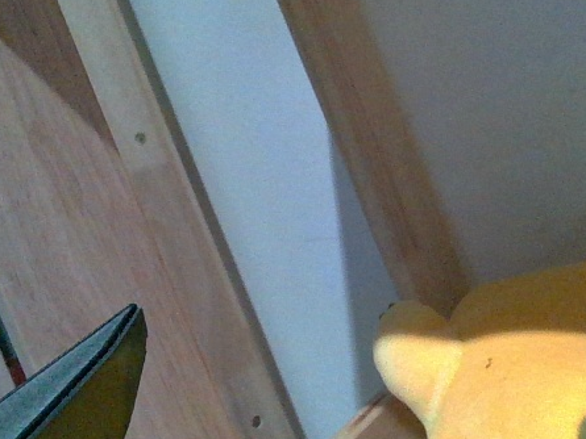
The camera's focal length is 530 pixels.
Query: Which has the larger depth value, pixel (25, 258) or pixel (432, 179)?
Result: Pixel (432, 179) lies farther out.
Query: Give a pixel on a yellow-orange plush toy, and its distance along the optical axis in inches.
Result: (522, 415), 6.7 inches
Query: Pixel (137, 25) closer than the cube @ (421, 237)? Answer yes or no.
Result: This image doesn't seem to have a cube in it.
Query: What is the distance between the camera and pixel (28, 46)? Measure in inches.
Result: Estimated at 8.5 inches.
